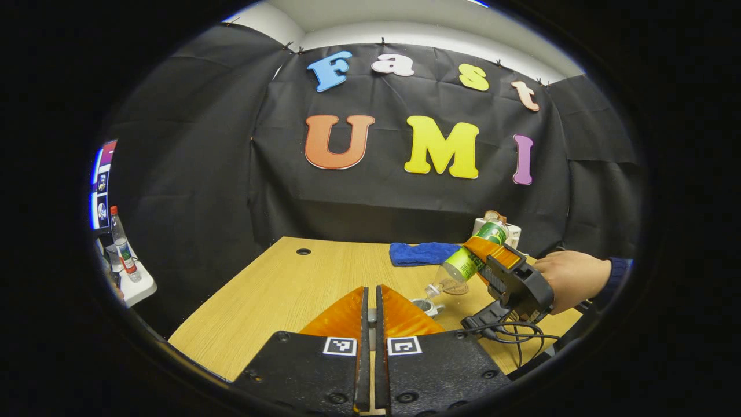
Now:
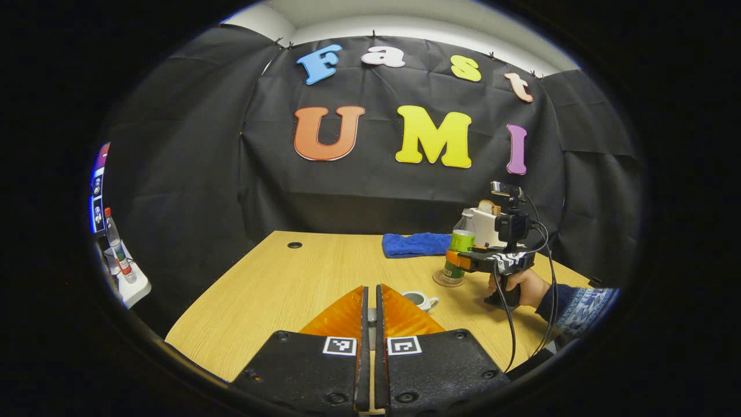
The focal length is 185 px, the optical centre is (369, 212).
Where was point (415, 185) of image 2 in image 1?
[423, 195]
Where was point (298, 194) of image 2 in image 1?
[307, 201]
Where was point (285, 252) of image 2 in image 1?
[294, 258]
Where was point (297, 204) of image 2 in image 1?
[306, 211]
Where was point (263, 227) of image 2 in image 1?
[272, 233]
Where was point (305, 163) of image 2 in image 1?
[315, 171]
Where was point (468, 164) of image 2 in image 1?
[475, 175]
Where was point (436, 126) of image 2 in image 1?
[445, 137]
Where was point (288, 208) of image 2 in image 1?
[297, 215]
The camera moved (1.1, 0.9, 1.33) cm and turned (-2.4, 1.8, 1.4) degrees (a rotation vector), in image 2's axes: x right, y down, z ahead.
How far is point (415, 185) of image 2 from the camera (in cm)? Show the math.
In image 1: (423, 195)
Lens distortion: small
Corrected for the turn = (423, 195) rotated by (2.4, -1.8, -1.4) degrees = (416, 186)
Disparity in x = 416 - 415 = 1 px, too small to triangulate
Depth ~ 73.0 cm
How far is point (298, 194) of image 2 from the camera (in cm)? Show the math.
In image 1: (307, 201)
Lens distortion: small
Corrected for the turn = (307, 201) rotated by (2.4, -1.8, -1.4) degrees = (300, 195)
Disparity in x = 300 - 298 = 2 px, too small to triangulate
Depth ~ 73.7 cm
